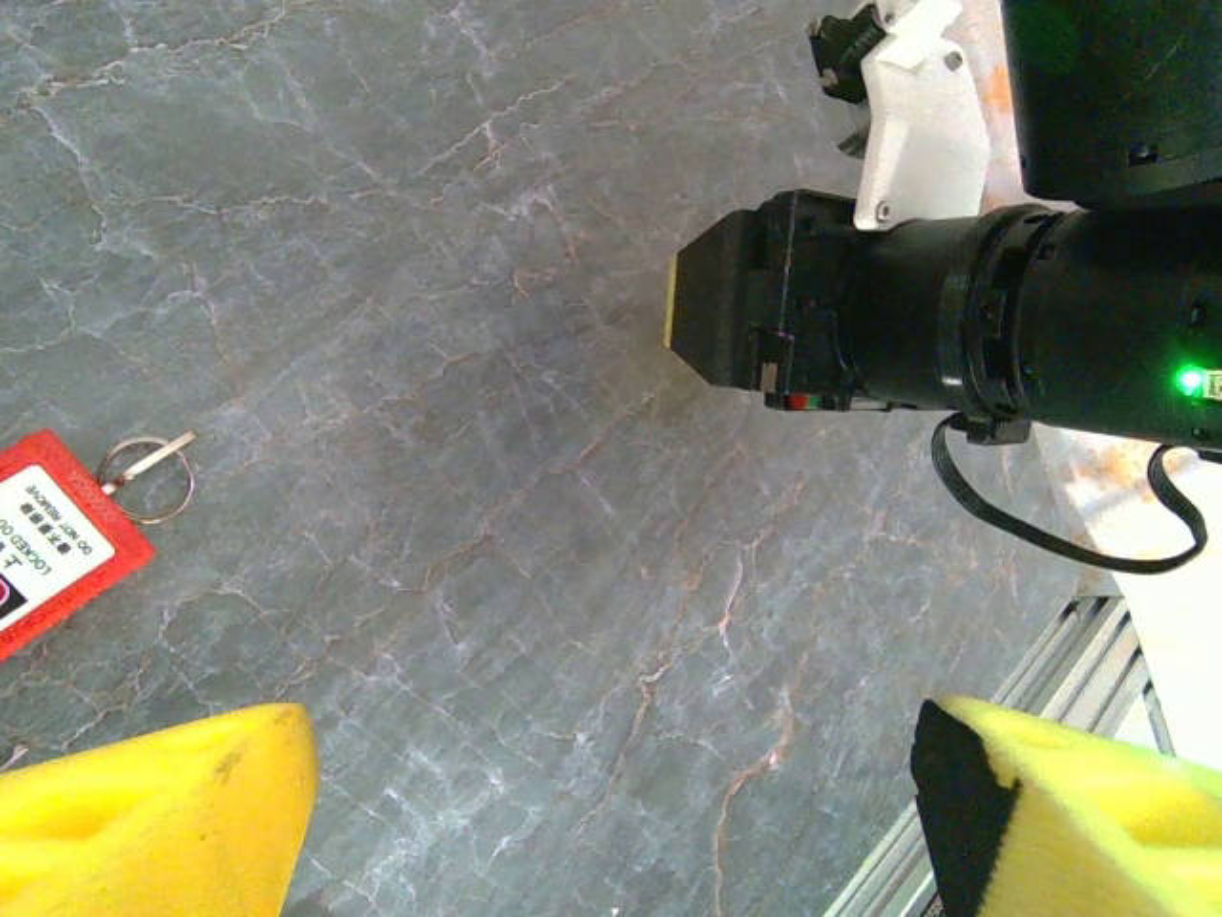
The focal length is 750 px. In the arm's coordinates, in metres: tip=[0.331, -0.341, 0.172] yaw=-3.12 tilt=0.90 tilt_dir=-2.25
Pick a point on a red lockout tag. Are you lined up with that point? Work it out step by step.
Red lockout tag: at (69, 543)
Spot straight below the gripper: (272, 667)
Offset right in the picture ≈ -0.052 m
Offset up in the picture ≈ 0.032 m
Picture right, in the arm's axes = (cos(yaw), sin(yaw)) = (cos(-3.12), sin(-3.12)) = (-1.000, -0.022)
Picture up, in the arm's axes = (-sin(yaw), cos(yaw)) = (0.022, -1.000)
Move = offset right · picture right + offset up · picture up = -0.052 · (-1.000, -0.022) + 0.032 · (0.022, -1.000) = (0.053, -0.031) m
Goal = tip + move = (0.331, -0.341) + (0.053, -0.031) = (0.384, -0.372) m
Distance to move = √(0.053² + (-0.031)²) = 0.061 m
Lined up (within 0.02 m)? 0.061 ≥ 0.02, so no
